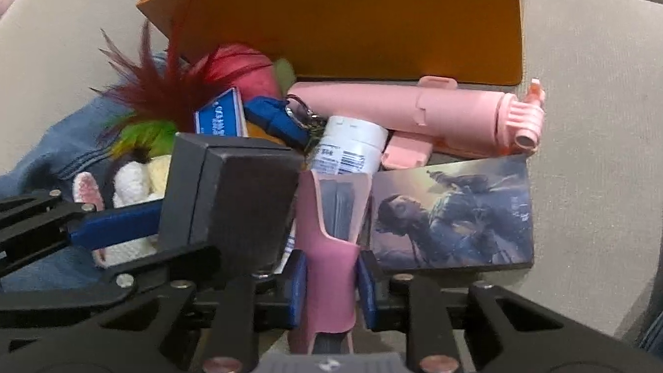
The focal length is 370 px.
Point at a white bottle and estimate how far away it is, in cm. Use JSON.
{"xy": [351, 146], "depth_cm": 21.2}
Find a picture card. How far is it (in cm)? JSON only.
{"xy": [454, 217], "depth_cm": 17.1}
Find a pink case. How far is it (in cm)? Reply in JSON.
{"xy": [331, 273], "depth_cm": 12.3}
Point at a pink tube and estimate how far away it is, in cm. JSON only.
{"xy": [417, 115], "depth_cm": 19.1}
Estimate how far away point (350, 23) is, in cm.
21.0
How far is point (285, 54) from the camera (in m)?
0.258
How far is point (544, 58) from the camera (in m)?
0.211
